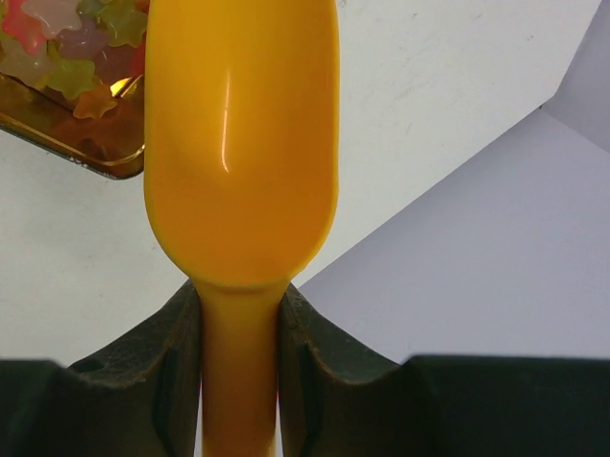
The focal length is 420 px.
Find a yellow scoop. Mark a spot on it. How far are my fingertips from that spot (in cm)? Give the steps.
Where the fingertips would meet: pixel (236, 277), depth ≈ 14.9 cm
Yellow scoop: pixel (240, 182), depth ≈ 12.1 cm
Forward = object depth - fingertip depth = 12.1 - 14.9 = -2.8 cm
Right of the fingertips ≈ 0.2 cm
Down from the fingertips ≈ -3.1 cm
Distance = sqrt(forward^2 + right^2 + down^2) = sqrt((-2.8)^2 + 0.2^2 + (-3.1)^2) = 4.2 cm
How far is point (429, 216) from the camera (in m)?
0.581
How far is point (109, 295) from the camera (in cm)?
33.9
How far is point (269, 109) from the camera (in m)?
0.123
